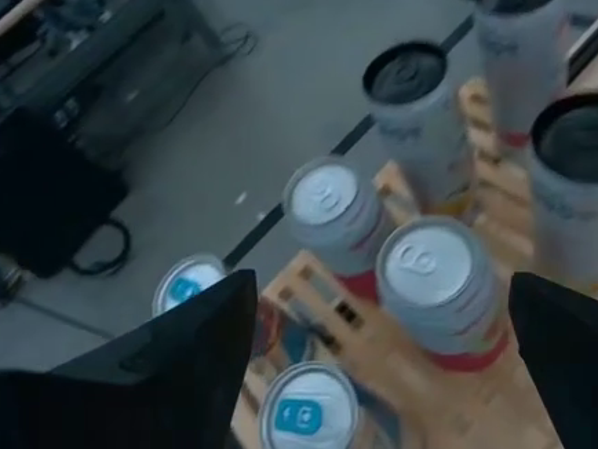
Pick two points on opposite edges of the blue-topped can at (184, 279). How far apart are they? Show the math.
Real span ≈ 4.8 cm
Edge pixels: (155, 297), (218, 260)
Apparent span = √((218 - 155)² + (297 - 260)²) = 73 px
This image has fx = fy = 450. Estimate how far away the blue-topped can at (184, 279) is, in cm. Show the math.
Distance from the camera = focal length × real span / apparent span = 450 × 4.8 / 73 = 29.6 cm
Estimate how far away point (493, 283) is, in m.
0.245
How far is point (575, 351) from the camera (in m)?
0.081
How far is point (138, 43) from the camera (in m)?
2.617
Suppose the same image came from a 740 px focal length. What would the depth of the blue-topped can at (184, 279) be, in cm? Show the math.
Distance from the camera = focal length × real span / apparent span = 740 × 4.8 / 73 = 48.7 cm
